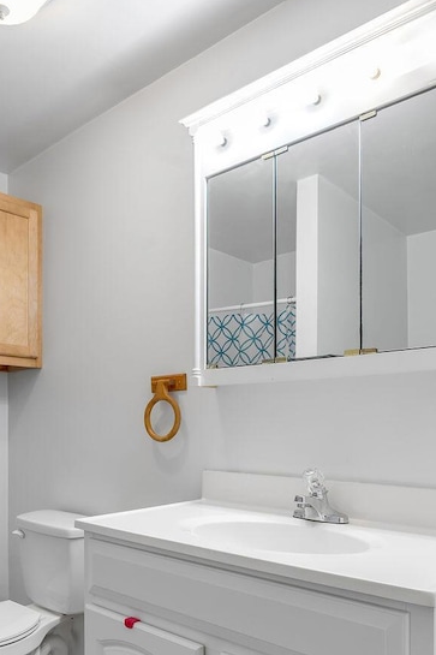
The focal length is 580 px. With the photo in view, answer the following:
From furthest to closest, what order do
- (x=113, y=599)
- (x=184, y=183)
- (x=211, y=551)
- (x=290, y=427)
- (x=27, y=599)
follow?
(x=27, y=599), (x=184, y=183), (x=290, y=427), (x=113, y=599), (x=211, y=551)

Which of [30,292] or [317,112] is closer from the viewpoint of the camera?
[317,112]

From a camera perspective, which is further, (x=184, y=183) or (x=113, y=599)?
(x=184, y=183)

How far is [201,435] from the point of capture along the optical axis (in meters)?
1.93

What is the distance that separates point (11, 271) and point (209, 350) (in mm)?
1129

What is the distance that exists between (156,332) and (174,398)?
0.85 ft

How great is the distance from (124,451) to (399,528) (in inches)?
43.2

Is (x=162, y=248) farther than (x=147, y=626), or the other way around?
(x=162, y=248)

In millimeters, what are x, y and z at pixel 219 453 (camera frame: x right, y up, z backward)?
(3, -416, -1875)

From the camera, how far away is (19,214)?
8.58 feet

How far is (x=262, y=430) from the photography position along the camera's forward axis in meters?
1.78

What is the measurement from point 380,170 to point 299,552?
101 cm

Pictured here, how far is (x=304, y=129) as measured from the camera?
178 centimetres

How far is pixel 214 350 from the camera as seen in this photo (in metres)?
1.90

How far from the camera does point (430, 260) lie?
1511 mm

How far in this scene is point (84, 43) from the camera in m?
2.03

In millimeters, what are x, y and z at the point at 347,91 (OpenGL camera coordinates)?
(332, 608, -1705)

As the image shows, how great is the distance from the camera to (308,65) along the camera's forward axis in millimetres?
1748

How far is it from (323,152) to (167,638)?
4.41 feet

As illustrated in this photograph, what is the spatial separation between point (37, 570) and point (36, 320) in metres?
1.10

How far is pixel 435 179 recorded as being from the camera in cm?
154

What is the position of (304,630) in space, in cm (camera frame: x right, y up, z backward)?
(16, -55, -102)

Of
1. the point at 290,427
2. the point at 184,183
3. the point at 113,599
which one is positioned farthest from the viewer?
the point at 184,183
